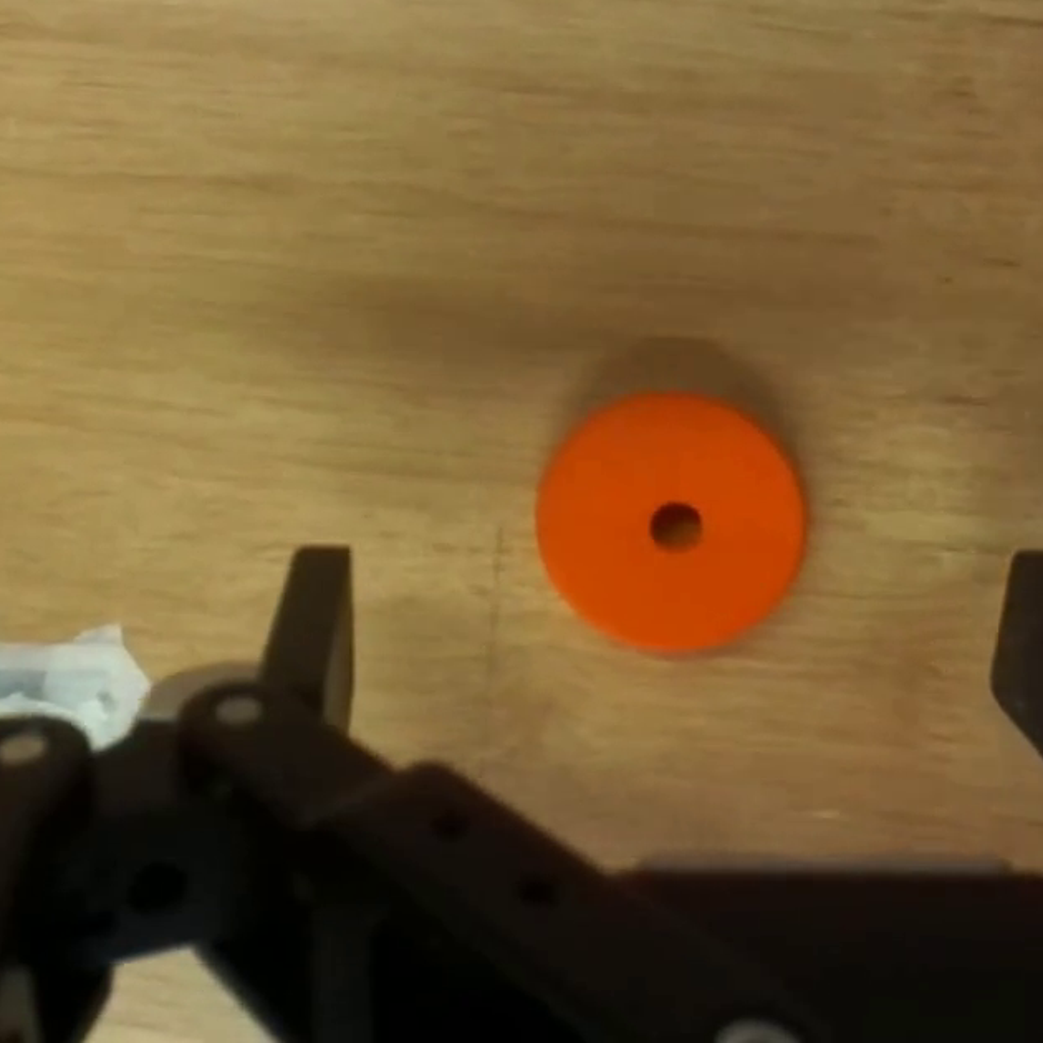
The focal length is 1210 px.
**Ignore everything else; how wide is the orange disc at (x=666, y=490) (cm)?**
Probably around 3.7 centimeters.

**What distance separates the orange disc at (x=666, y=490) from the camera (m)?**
0.168 meters.

